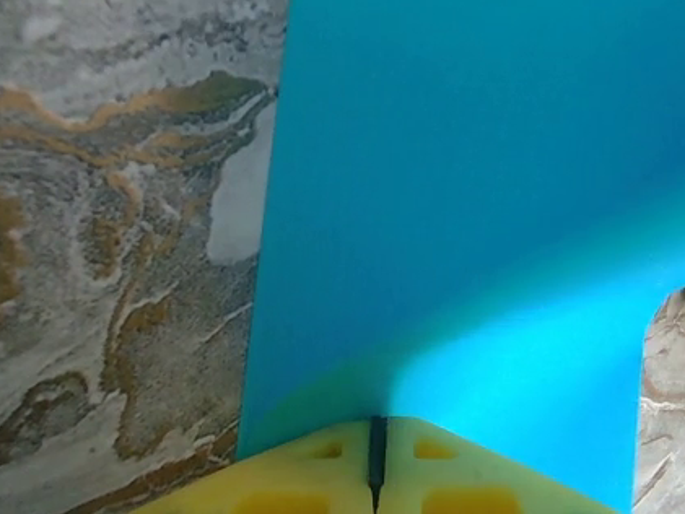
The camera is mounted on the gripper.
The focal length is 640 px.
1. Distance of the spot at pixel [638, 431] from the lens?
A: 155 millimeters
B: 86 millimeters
A
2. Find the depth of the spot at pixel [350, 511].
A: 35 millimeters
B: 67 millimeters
B
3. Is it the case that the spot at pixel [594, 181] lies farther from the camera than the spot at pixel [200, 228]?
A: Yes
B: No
A
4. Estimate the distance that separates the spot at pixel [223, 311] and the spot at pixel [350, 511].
25 millimeters
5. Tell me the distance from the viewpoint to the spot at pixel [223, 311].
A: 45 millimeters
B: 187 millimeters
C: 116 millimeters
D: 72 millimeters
D
